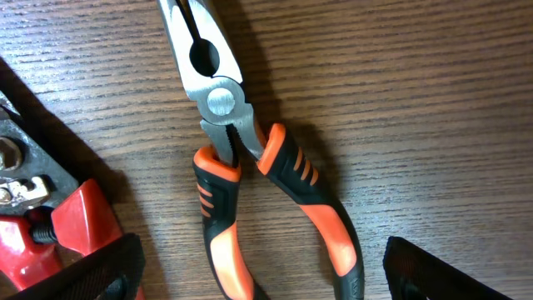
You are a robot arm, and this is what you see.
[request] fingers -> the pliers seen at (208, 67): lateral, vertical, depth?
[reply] Left by 0.018 metres, up by 0.059 metres and forward by 0.019 metres.
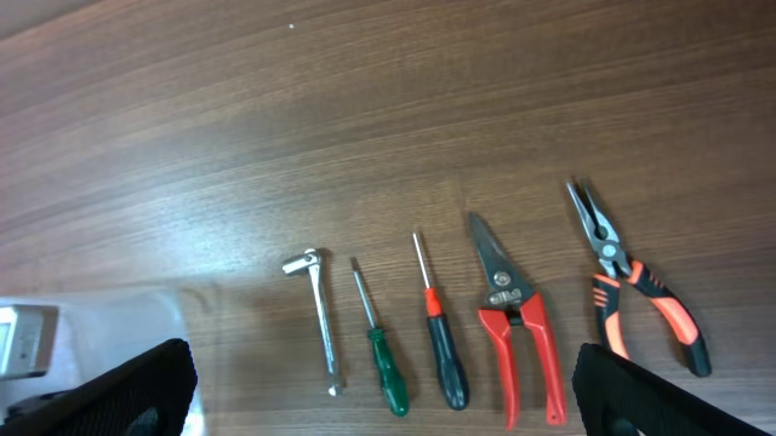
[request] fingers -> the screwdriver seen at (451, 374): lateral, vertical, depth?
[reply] Right by 0.052 metres, down by 0.172 metres and forward by 0.160 metres.
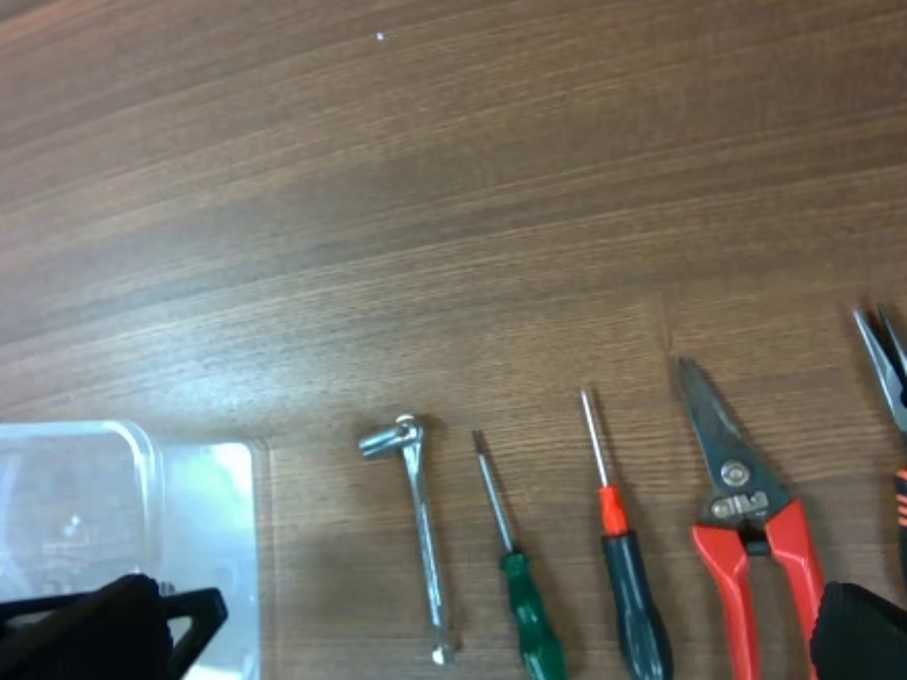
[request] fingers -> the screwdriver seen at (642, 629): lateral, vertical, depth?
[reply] Right by 0.069 metres, down by 0.168 metres and forward by 0.159 metres.
